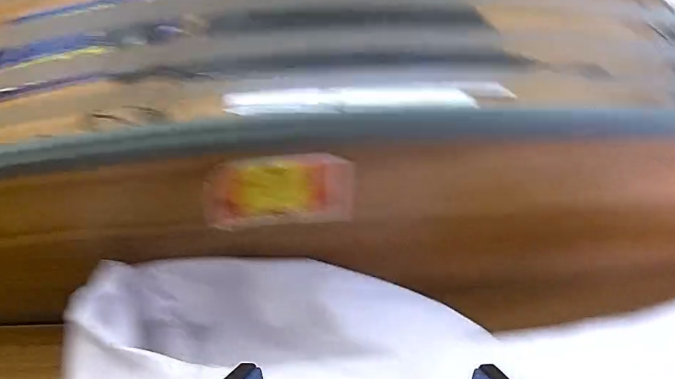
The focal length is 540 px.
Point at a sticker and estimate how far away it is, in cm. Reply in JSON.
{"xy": [278, 192], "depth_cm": 28.0}
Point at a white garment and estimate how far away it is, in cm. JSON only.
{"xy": [347, 346], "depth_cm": 28.7}
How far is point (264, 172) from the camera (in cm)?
27.0
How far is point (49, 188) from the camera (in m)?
0.248
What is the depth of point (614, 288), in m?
0.382
